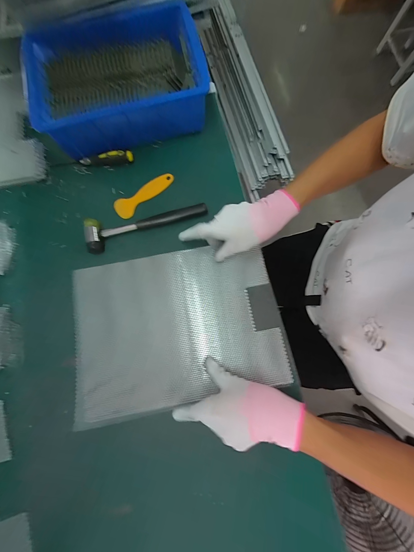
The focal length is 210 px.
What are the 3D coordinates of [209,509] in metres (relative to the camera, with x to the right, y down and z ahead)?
(0.009, 0.596, 0.536)

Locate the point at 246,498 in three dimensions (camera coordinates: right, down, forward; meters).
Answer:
(0.111, 0.612, 0.575)

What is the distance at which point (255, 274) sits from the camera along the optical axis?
0.37m

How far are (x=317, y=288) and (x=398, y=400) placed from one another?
0.27 meters

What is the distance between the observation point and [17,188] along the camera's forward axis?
0.41 metres

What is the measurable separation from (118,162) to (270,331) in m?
0.42

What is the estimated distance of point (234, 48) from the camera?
62.7 cm

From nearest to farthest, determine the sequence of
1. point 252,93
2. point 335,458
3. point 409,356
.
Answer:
1. point 409,356
2. point 335,458
3. point 252,93

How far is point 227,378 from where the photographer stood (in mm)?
310

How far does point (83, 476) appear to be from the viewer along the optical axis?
424 mm

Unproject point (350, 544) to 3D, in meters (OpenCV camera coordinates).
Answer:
(0.386, 0.719, 0.555)

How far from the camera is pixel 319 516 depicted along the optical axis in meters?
0.57

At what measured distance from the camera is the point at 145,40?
0.41 meters

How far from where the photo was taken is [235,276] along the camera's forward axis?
0.37 meters

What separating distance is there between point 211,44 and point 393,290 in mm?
876

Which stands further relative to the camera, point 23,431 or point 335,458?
point 23,431

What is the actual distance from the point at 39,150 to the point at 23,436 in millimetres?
501

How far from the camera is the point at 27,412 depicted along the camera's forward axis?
33.3 cm

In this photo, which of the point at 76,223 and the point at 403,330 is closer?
the point at 403,330

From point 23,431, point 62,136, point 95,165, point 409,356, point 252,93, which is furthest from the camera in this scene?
point 252,93

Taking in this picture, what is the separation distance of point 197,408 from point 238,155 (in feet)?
2.00

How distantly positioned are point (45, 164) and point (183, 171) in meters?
0.27

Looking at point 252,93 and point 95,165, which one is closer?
point 95,165
